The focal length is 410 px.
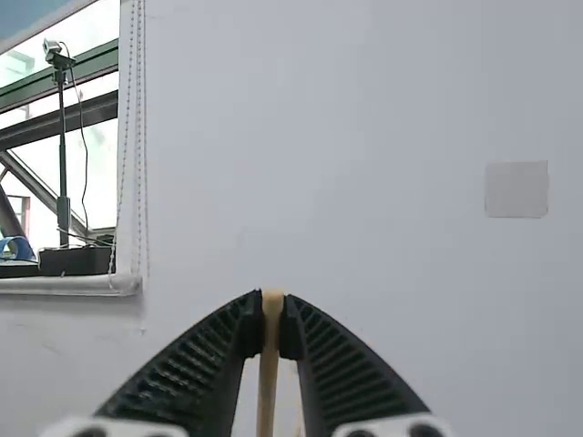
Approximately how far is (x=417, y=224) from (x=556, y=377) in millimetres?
195

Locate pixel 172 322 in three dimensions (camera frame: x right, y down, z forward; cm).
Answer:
(-18.9, 15.4, 61.0)

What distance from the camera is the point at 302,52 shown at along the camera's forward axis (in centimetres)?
52.7

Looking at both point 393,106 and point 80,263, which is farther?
point 80,263

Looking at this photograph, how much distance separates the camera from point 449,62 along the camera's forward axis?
444 millimetres

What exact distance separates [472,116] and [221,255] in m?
0.360

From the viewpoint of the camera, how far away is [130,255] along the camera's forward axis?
2.155 ft

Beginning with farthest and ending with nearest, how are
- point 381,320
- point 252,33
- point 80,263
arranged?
point 80,263
point 252,33
point 381,320

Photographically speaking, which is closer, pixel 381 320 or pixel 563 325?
pixel 563 325

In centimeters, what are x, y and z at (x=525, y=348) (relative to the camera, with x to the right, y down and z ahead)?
(22.0, 12.7, 40.4)

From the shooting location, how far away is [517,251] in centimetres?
40.8

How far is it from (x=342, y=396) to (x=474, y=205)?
38.4cm

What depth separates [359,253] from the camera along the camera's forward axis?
19.00 inches

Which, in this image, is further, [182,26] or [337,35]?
[182,26]

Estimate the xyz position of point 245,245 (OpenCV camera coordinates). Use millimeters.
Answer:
(-75, 36, 557)

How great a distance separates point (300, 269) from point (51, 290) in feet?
1.634

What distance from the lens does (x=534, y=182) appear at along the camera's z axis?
1.325 feet

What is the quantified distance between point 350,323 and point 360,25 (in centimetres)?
35.6

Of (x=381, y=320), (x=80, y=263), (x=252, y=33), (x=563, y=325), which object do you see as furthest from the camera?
(x=80, y=263)

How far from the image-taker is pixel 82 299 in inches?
27.69

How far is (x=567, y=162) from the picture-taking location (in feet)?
1.284

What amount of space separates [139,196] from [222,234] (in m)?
0.175

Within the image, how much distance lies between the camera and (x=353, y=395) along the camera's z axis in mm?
87
